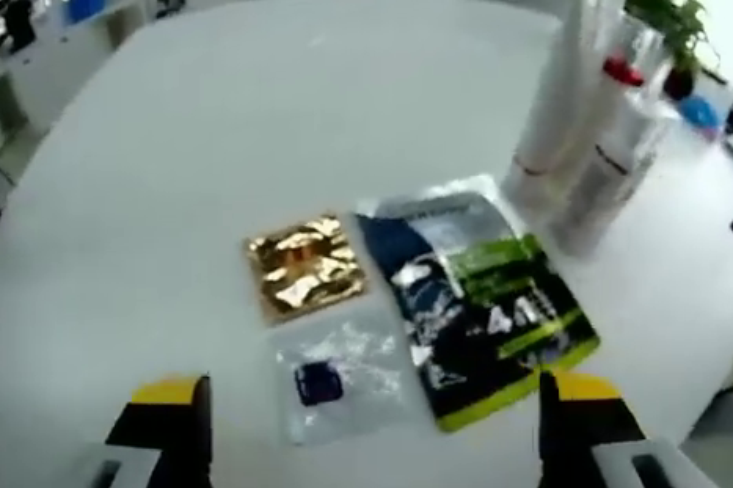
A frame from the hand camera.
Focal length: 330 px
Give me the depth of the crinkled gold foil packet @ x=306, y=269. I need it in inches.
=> Roughly 7.8 in from the viewpoint.
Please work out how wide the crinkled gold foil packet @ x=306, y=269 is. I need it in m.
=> roughly 0.064 m
